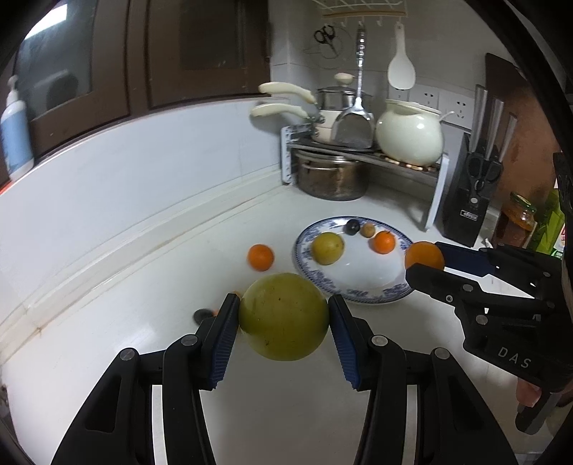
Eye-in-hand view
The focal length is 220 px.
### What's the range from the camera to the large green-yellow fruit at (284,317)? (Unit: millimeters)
92 mm

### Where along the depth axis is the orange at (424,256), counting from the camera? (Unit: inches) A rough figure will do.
5 in

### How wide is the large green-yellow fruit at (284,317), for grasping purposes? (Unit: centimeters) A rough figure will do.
4 cm

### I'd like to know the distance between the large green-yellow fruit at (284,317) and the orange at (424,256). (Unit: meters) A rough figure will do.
0.11 m

